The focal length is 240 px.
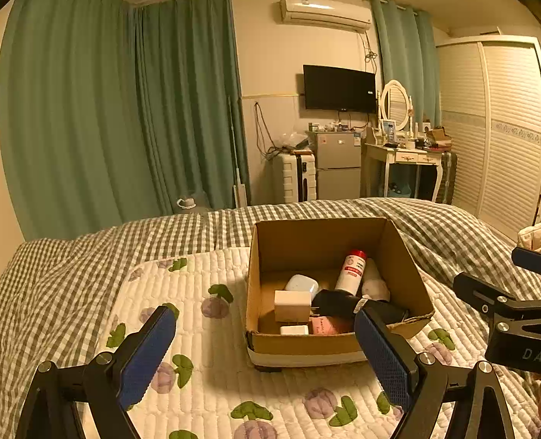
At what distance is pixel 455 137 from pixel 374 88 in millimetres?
1047

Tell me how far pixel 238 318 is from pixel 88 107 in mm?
1498

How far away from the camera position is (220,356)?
0.277m

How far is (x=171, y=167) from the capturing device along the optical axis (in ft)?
6.986

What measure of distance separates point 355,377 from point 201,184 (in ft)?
7.299

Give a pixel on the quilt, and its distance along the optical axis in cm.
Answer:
[211, 369], 25.7 cm

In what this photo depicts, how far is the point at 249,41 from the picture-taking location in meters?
1.772

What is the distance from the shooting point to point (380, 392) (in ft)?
0.721

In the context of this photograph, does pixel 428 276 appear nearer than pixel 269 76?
Yes

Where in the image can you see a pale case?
(301, 285)

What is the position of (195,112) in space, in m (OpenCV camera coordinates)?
(-0.689, -1.016, 1.982)

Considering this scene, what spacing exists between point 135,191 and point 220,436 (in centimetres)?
188.5

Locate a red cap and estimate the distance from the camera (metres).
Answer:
(357,253), 0.371 metres

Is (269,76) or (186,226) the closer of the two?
(186,226)

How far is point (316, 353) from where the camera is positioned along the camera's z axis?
0.740ft

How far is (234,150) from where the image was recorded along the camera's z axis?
7.213ft

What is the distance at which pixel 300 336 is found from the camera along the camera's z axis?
0.207 m

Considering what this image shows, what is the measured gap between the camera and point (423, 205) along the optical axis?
53.8 centimetres

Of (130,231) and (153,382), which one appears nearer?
(153,382)

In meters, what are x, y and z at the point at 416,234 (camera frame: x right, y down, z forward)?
(0.326, 0.026, 0.456)

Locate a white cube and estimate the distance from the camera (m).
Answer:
(292,306), 0.306 m

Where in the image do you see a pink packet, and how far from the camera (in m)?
(325, 326), 0.313 m
